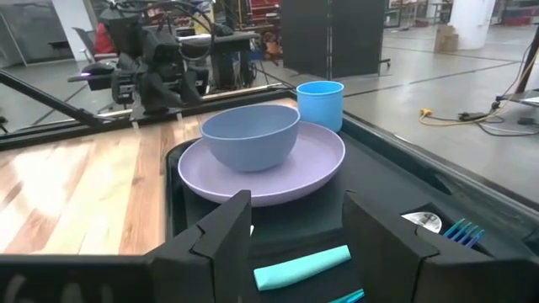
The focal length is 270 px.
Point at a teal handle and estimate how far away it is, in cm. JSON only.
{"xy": [278, 276], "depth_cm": 24.0}
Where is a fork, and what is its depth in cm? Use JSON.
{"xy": [463, 236], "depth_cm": 26.7}
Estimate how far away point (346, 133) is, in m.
0.527
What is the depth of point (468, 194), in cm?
32.2
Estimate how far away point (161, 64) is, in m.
0.500
